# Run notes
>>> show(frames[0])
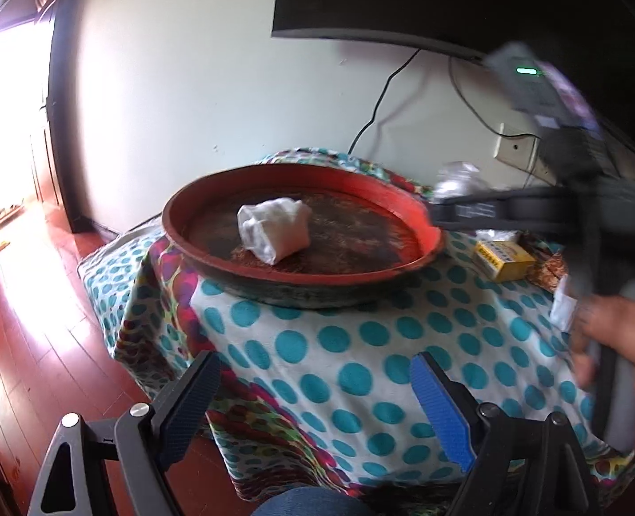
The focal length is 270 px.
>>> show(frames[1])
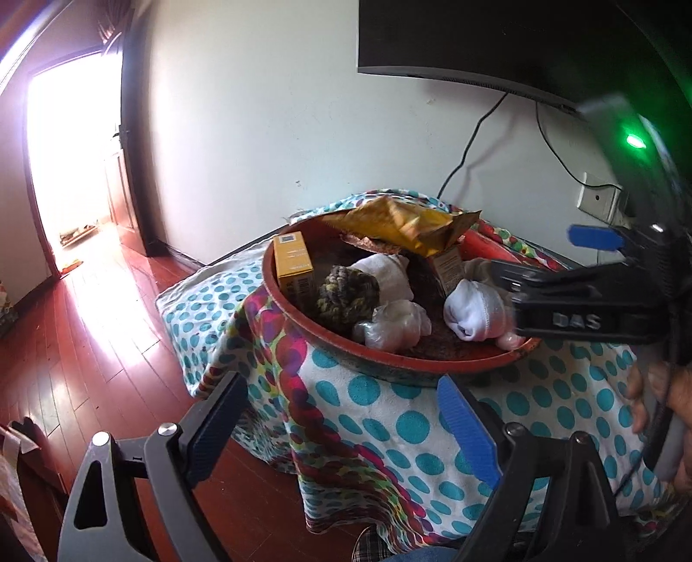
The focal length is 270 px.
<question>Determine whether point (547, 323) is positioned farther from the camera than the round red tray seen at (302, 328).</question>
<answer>no</answer>
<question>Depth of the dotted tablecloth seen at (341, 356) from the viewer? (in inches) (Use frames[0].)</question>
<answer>about 7.0 in</answer>
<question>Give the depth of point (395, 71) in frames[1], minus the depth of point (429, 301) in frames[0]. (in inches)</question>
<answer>5.2 in</answer>
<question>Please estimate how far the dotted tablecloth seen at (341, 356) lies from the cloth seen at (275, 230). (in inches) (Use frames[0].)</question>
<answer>about 5.0 in</answer>
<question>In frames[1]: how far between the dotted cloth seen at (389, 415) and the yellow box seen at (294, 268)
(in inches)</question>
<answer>about 5.4 in</answer>
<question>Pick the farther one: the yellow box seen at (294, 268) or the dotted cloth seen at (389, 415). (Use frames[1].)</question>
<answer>the yellow box</answer>
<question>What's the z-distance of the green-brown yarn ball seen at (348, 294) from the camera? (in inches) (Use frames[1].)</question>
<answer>about 8.0 in</answer>
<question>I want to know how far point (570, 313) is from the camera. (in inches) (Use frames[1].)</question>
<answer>about 3.4 in</answer>
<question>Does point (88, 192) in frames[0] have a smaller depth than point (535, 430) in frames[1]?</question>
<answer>no</answer>
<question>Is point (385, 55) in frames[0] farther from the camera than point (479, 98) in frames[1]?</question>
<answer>yes</answer>
